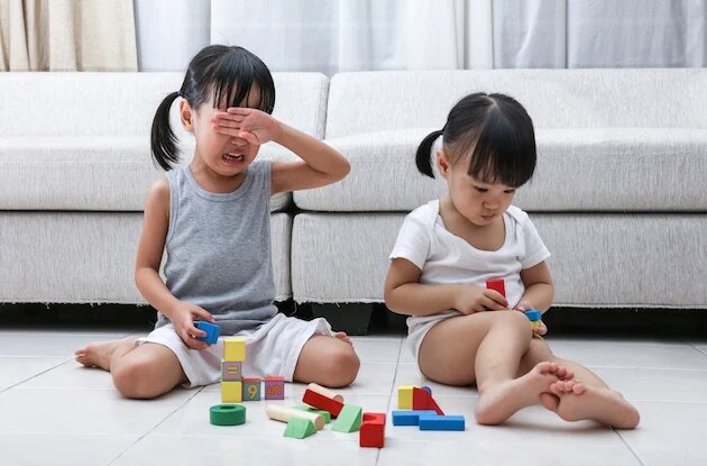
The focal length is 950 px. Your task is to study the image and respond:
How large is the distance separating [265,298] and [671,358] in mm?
797

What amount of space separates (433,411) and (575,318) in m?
1.18

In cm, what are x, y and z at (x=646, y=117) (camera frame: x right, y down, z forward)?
(79, -31, 256)

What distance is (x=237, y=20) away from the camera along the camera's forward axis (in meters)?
2.98

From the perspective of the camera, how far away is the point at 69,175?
2.06 meters

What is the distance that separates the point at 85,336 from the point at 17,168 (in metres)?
0.39

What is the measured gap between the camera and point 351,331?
6.93ft

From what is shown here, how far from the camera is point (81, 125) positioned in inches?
104

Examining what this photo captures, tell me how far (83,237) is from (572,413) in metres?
1.26

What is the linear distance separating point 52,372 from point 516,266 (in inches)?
32.3

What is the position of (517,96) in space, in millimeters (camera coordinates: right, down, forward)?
(450, -375, 2602)

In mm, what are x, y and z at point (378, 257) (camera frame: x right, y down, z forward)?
(54, 53, 2025)

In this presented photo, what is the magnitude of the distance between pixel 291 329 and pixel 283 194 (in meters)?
0.51

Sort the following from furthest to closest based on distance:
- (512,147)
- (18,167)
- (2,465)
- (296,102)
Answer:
(296,102) → (18,167) → (512,147) → (2,465)

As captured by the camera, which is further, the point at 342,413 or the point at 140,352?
the point at 140,352

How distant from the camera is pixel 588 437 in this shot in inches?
47.4

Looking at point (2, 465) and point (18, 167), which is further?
point (18, 167)

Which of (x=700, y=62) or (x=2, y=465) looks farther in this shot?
(x=700, y=62)

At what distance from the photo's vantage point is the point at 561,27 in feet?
9.56

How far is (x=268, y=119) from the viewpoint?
59.5 inches

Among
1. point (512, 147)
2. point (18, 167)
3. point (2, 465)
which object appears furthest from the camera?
point (18, 167)

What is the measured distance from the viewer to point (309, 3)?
9.84 ft

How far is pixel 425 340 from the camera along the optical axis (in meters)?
1.57
